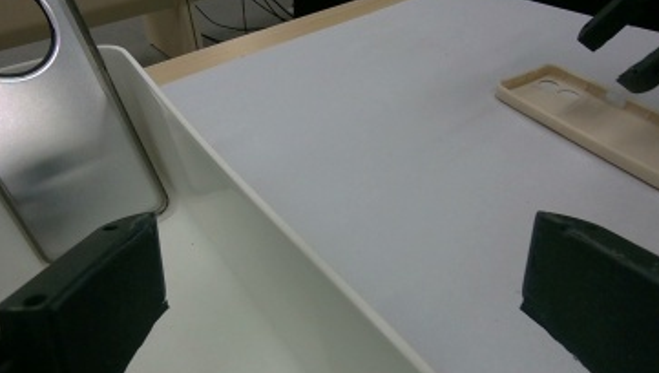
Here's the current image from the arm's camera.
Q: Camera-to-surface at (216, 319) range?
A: 20.6 centimetres
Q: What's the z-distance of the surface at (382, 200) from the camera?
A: 27.7 centimetres
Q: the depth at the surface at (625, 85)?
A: 30.1 centimetres
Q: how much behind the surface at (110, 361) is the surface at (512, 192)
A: 21.4 centimetres
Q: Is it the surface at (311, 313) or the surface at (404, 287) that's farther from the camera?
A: The surface at (404, 287)
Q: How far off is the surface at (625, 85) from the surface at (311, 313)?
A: 29.8 centimetres
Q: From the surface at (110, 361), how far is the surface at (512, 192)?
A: 27.5 centimetres
